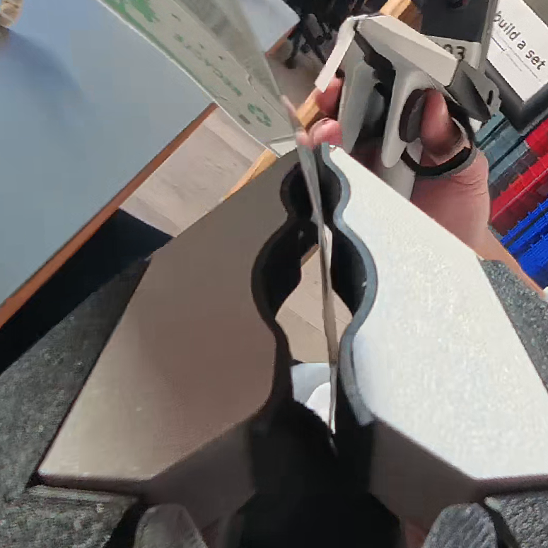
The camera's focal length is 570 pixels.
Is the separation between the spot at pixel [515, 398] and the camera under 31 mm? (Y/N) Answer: N
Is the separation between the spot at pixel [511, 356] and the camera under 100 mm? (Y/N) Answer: Y
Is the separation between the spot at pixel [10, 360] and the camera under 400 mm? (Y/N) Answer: Y
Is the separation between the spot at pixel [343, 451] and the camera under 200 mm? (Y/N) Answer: Y
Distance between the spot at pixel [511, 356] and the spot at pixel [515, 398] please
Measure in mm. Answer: 7 mm
